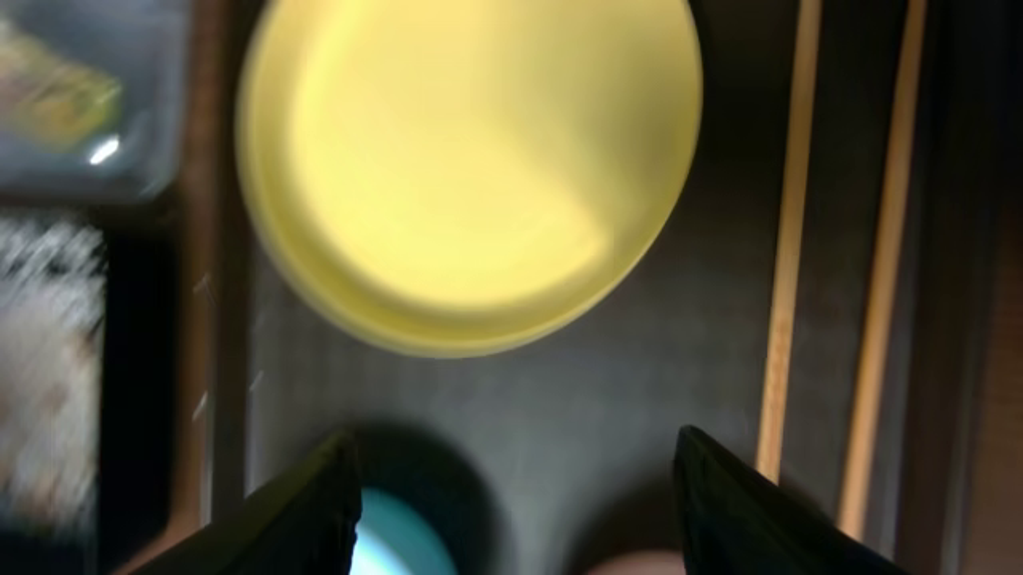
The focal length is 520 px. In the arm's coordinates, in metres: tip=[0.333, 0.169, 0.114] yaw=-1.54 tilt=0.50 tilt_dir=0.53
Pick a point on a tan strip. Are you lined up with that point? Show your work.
Tan strip: at (907, 82)
Where the gripper would land: (583, 373)
Offset right in the image ≈ 0.111 m
Offset up in the image ≈ 0.106 m
Image right, in the arm's axes = (cos(yaw), sin(yaw)) = (cos(-1.54), sin(-1.54)) = (0.031, -1.000)
Image up, in the arm's axes = (-sin(yaw), cos(yaw)) = (1.000, 0.031)
Move = offset right × image right + offset up × image up = 0.111 × (0.031, -1.000) + 0.106 × (1.000, 0.031) = (0.109, -0.108) m
New position = tip + move = (0.333, 0.169) + (0.109, -0.108) = (0.442, 0.061) m
Distance to move = √(0.109² + (-0.108)²) = 0.153 m
Lined up (within 0.02 m)? 0.153 ≥ 0.02, so no
